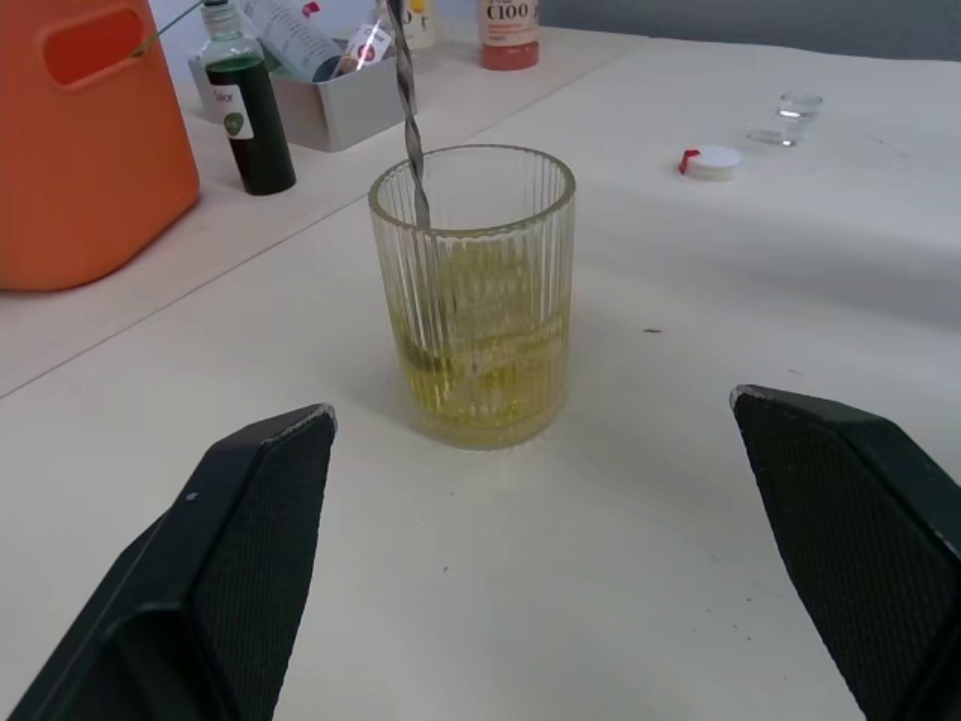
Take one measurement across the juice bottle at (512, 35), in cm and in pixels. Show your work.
Physical size ≈ 5.7 cm
Edge pixels: (481, 35), (536, 35)
Apparent size = 536 - 481 = 55 px
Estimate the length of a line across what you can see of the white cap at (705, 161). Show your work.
Physical size ≈ 3.6 cm
Edge pixels: (682, 160), (739, 164)
Apparent size = √((739 - 682)² + (164 - 160)²) = 57 px
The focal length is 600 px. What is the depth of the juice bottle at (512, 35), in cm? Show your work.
Distance from the camera = focal length · physical size / apparent size = 600 · 5.7 / 55 = 62.2 cm
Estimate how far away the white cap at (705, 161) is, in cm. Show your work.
Distance from the camera = focal length · physical size / apparent size = 600 · 3.6 / 57 = 37.9 cm
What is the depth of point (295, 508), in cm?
8.0
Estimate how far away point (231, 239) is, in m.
0.382
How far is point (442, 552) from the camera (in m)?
0.197
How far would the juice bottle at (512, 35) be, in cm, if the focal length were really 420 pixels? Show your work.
Distance from the camera = focal length · physical size / apparent size = 420 · 5.7 / 55 = 43.5 cm
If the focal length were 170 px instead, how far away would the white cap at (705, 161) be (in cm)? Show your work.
Distance from the camera = focal length · physical size / apparent size = 170 · 3.6 / 57 = 10.7 cm
